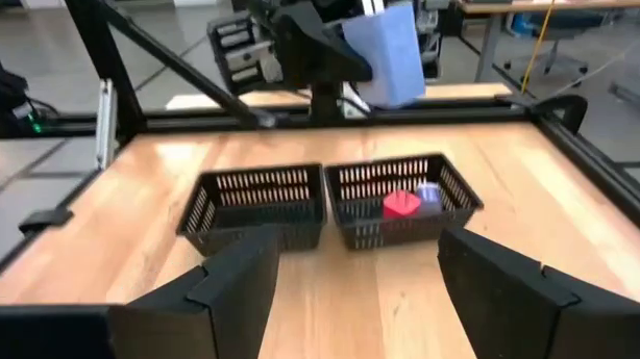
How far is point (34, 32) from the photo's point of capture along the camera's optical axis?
434.3cm

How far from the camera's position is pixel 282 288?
0.33 m

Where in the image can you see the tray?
(334, 202)

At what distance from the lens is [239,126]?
1.981ft

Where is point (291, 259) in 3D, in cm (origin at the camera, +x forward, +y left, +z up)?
(36.2, 3.1, -8.6)

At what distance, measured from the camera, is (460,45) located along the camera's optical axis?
332.8cm

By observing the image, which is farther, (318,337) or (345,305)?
(345,305)

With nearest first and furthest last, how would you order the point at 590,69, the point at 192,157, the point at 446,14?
1. the point at 192,157
2. the point at 446,14
3. the point at 590,69

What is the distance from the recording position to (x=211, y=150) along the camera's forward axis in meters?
0.56

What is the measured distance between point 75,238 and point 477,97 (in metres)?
0.67

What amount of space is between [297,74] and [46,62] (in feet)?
14.64

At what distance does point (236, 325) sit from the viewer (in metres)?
0.07

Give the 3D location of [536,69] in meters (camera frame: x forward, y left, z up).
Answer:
(2.840, -1.867, 0.954)

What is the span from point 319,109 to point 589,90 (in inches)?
116.32

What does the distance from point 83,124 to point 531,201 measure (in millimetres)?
761

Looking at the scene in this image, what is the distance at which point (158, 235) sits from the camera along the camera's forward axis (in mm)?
405

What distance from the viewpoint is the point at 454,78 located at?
2.68 metres

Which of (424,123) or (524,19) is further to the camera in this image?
(524,19)
